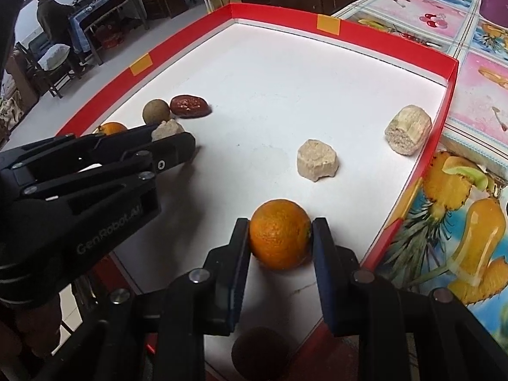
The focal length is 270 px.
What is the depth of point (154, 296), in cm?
6.8
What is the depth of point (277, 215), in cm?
10.7
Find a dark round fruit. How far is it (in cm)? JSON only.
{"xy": [259, 352], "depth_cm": 8.5}
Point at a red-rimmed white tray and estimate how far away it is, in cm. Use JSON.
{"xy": [283, 77], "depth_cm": 20.9}
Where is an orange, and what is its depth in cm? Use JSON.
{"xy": [278, 227], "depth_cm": 10.4}
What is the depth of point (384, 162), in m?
0.150
